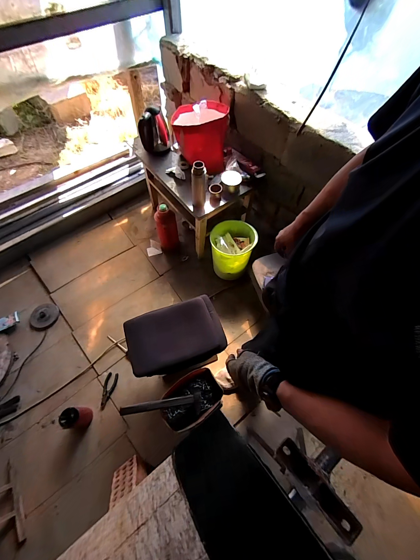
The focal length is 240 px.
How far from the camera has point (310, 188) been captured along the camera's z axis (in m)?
1.13

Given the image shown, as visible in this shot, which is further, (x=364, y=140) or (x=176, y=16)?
(x=176, y=16)

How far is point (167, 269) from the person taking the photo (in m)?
1.53

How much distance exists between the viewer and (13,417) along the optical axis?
3.652 ft

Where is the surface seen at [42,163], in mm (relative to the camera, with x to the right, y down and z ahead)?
(-1371, -951, 1975)

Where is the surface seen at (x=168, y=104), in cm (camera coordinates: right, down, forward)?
(-28.5, -119.7, 164.8)

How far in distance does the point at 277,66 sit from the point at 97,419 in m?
2.11

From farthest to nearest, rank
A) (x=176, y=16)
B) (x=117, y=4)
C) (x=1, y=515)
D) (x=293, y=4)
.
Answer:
(x=176, y=16), (x=117, y=4), (x=293, y=4), (x=1, y=515)

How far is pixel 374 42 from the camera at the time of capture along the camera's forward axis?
33.63 inches

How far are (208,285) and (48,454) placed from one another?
1090mm

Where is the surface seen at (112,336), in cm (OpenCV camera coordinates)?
(-52.7, 30.7, 130.3)

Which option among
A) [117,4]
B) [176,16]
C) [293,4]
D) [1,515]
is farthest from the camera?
[176,16]

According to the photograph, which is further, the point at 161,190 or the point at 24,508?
the point at 161,190

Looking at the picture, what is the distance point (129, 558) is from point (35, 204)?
169.0cm

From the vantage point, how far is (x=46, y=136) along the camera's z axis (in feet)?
6.86

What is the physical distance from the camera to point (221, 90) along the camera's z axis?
3.982ft

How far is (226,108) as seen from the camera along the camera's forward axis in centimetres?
123.2

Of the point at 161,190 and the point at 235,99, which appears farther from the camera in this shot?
the point at 161,190

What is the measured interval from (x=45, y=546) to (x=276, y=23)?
8.160 ft

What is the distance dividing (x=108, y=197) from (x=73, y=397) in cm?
123.1

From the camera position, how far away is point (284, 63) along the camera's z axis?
1.36 meters

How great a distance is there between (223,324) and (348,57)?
1260 mm

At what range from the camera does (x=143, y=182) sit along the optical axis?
1747 mm
